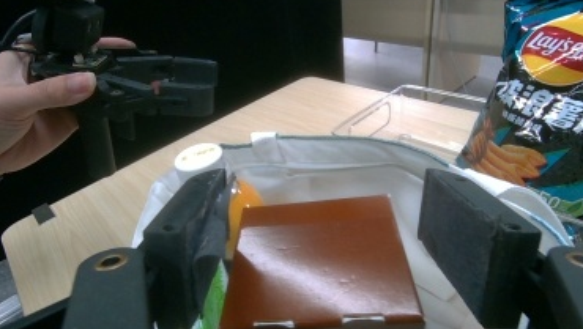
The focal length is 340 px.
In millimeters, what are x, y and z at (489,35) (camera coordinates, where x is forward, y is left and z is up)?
(1391, -807, 528)

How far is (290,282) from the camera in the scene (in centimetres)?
9.4

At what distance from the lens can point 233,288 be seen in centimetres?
7.7

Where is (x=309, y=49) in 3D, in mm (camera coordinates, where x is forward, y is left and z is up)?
(1546, -82, 516)

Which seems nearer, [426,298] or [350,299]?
[350,299]

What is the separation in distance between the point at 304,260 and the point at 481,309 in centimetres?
4.6

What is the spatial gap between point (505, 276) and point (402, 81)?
2.176 meters

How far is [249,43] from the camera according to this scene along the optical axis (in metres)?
1.459

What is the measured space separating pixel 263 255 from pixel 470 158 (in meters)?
0.332

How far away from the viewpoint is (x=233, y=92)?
4.904 feet

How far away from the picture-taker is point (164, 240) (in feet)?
0.222

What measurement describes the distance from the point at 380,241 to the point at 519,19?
29.9 cm

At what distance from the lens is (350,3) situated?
175.9cm

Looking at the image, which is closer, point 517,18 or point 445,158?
point 517,18

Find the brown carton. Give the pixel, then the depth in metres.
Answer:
[319,263], 0.098 metres

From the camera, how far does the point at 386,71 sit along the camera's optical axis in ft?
7.353

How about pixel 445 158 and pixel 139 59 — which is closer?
pixel 139 59

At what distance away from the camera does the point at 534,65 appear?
10.79 inches
